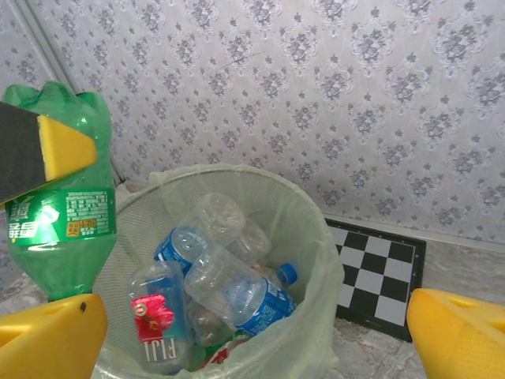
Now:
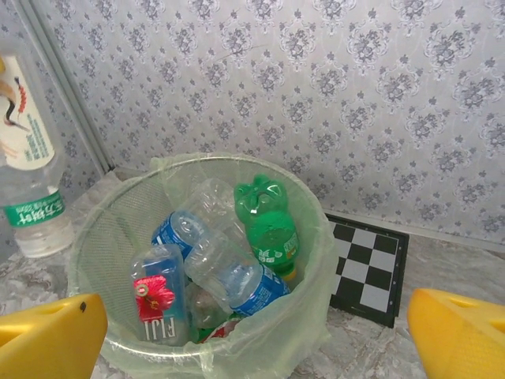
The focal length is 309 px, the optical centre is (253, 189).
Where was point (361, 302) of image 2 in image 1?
[376, 315]
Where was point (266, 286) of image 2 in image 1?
[269, 304]
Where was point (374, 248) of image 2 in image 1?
[389, 256]
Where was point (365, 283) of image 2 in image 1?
[380, 294]
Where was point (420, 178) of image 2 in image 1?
[436, 180]
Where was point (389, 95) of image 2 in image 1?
[398, 96]
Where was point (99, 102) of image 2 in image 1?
hidden
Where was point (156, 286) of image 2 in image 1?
[155, 305]
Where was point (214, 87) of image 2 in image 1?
[217, 96]
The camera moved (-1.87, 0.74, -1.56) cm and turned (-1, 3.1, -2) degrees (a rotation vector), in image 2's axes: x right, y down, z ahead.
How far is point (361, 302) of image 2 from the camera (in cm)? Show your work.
Match in image 1: (376, 315)
Lens distortion: small
Corrected for the turn = (376, 315) rotated by (1, -3.1, 2) degrees = (352, 310)
Parallax in x = 352 - 361 = -9 px, too small to triangulate
Depth ≈ 49.9 cm
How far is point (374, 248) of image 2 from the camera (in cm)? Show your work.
Match in image 1: (389, 256)
Lens distortion: small
Corrected for the turn = (389, 256) rotated by (1, -3.1, 2) degrees = (367, 253)
Parallax in x = 367 - 374 = -7 px, too small to triangulate
Depth ≈ 57.7 cm
